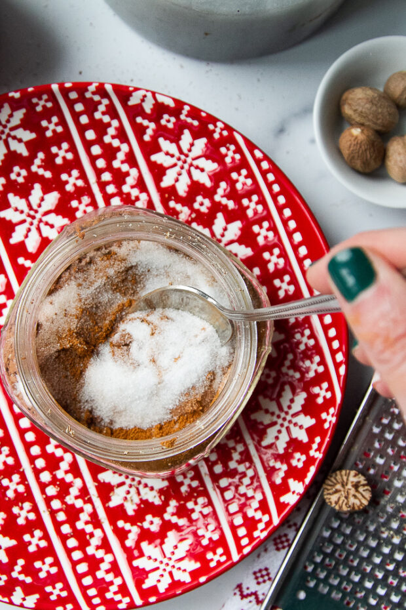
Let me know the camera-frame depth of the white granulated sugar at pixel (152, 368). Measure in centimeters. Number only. 29.6
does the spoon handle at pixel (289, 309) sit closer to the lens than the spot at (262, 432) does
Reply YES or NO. YES
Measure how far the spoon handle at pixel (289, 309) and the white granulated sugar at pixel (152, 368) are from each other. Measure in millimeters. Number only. 59
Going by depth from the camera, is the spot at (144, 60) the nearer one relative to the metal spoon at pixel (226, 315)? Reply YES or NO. NO
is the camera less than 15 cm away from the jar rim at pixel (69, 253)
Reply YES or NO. NO
